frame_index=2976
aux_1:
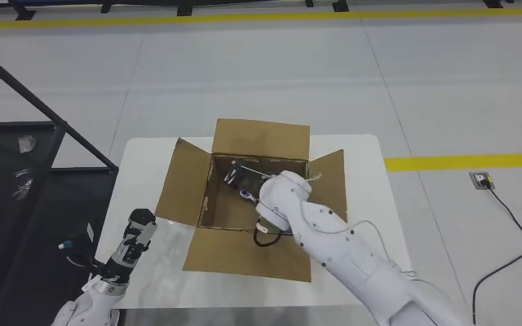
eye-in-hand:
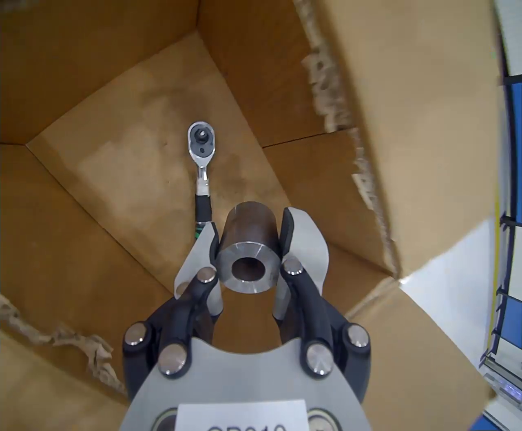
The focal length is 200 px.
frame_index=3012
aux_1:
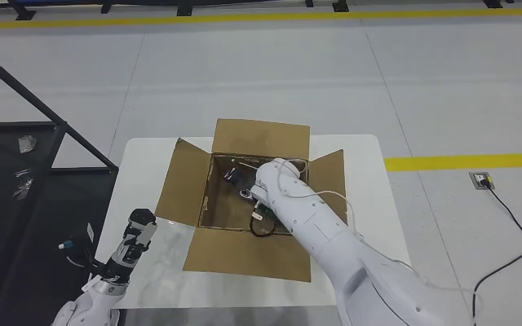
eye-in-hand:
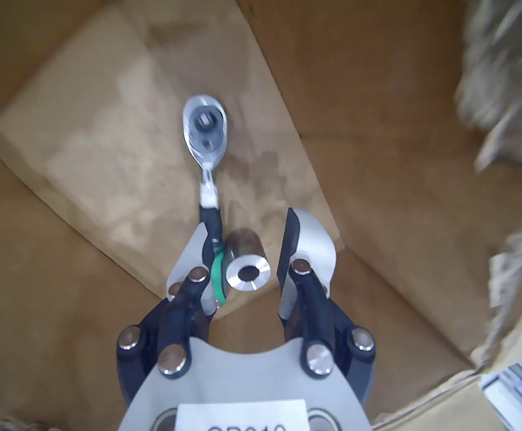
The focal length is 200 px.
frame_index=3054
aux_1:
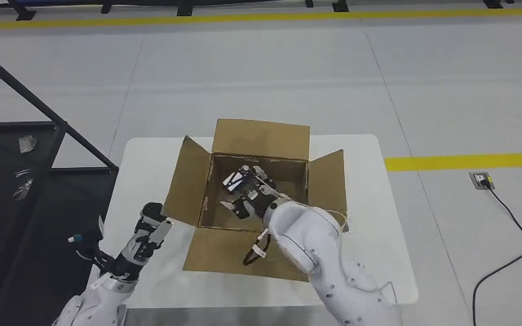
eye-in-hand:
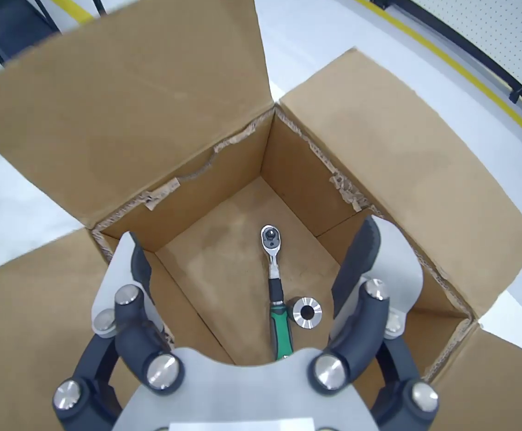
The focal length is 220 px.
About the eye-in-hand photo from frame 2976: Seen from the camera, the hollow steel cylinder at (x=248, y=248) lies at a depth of 10.2 centimetres.
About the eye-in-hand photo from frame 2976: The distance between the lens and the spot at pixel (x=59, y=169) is 19.6 centimetres.
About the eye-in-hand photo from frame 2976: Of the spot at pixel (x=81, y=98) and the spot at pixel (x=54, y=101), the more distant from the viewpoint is the spot at pixel (x=81, y=98).
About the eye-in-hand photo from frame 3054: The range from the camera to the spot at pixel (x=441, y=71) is 145.1 centimetres.
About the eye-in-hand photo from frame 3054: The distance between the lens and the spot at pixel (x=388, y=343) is 8.1 centimetres.
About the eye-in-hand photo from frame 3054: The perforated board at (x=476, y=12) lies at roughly 124.8 centimetres from the camera.
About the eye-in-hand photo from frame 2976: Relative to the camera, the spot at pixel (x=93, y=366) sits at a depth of 12.1 centimetres.
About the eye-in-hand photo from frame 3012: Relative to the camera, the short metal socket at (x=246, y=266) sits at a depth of 16.7 centimetres.
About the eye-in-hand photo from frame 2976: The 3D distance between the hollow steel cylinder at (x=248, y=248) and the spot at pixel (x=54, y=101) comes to 21.8 centimetres.
